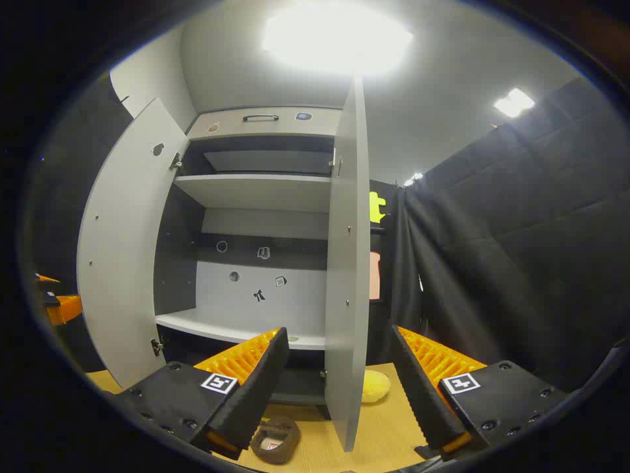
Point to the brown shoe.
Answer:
[275,439]

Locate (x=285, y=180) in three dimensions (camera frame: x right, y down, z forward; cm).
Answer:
(-8.2, -17.2, 55.0)

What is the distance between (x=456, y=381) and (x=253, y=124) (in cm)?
72.2

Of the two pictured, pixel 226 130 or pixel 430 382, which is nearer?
pixel 430 382

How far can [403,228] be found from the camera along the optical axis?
135.4cm

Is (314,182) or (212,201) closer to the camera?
(314,182)

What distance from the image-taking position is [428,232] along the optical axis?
1.137 m

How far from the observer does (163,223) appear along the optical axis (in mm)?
496

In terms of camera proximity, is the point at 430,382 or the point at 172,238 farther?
the point at 172,238

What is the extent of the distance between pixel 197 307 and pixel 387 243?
1.163 meters

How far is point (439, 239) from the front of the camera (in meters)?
1.031

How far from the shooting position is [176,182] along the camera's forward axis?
521 mm

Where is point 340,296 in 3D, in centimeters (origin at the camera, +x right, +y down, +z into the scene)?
(3.3, 9.1, 26.8)

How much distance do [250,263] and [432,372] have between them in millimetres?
729

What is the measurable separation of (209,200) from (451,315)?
122.1 centimetres

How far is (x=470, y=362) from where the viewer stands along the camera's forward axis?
6.7cm

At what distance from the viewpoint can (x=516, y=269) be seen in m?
0.502

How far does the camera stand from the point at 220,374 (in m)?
0.076
